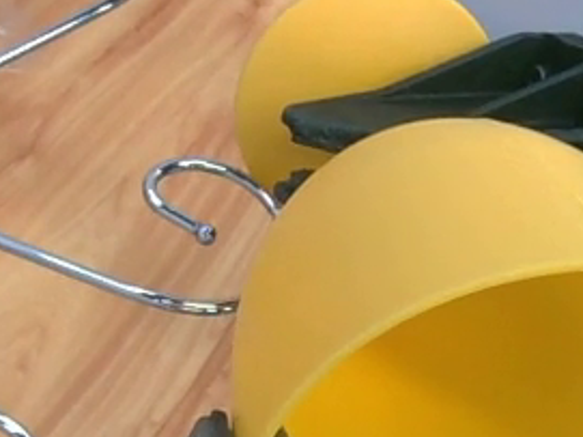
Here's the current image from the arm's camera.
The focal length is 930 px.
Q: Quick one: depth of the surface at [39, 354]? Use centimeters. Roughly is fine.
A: 56
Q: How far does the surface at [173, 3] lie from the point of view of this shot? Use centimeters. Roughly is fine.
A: 75
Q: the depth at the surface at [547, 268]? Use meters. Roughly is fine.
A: 0.11
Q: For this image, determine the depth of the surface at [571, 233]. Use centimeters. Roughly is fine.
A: 12
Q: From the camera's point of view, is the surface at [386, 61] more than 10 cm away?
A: Yep.
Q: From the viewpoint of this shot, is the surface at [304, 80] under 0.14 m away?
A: Nope.
